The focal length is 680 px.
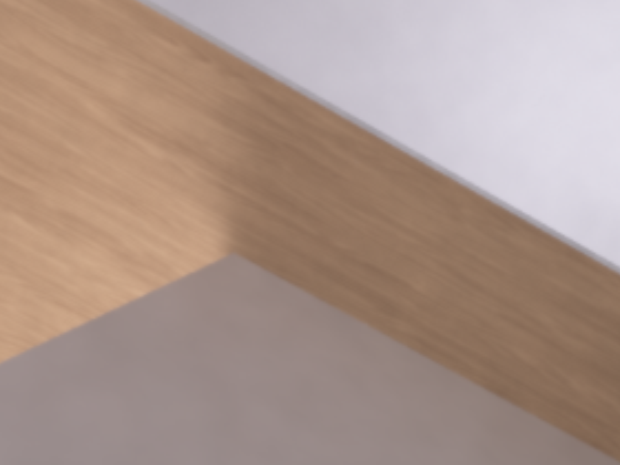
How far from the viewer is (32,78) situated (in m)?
1.20

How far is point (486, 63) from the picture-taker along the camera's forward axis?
8.03 inches

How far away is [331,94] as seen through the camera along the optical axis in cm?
21.5

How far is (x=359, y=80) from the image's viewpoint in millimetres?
213

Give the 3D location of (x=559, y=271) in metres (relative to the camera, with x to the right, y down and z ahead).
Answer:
(0.410, 0.062, 1.059)

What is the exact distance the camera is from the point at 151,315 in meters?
0.81

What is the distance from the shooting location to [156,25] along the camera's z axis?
3.770 feet

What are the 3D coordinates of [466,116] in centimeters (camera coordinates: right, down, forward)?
(4.9, -3.6, 20.7)

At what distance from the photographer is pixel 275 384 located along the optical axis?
77.8cm

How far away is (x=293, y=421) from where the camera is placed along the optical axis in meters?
0.71

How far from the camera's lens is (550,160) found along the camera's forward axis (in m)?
0.20
